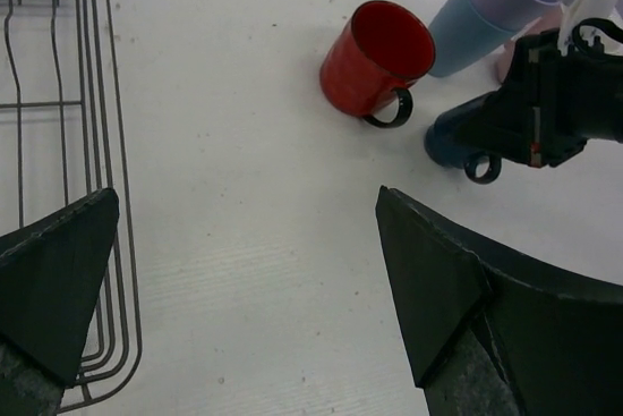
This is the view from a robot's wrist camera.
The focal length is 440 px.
If you nudge a selection box from the red mug to the light blue cup on this image using arrow keys, do you press right or left?
Answer:
Right
From the camera's view, which of left or right makes the statement 'the red mug lies to the ___ of the light blue cup' true?
Answer:
Left
